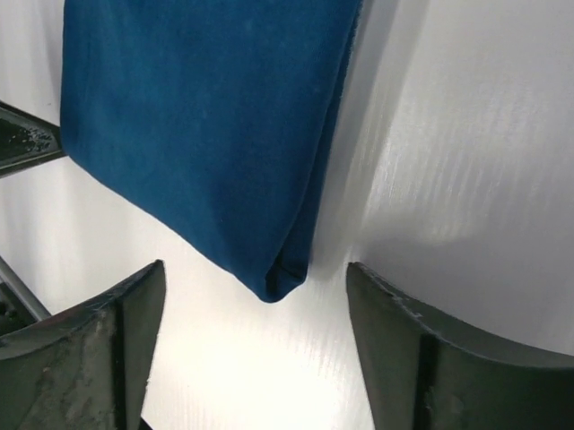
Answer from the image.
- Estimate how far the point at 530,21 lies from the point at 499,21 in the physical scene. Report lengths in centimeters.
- 0.7 cm
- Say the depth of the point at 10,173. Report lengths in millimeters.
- 280 mm
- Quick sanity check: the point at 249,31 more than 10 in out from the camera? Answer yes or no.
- No
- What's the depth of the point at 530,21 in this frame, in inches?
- 4.1 in
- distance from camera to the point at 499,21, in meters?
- 0.108 m
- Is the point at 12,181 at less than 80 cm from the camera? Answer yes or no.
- Yes
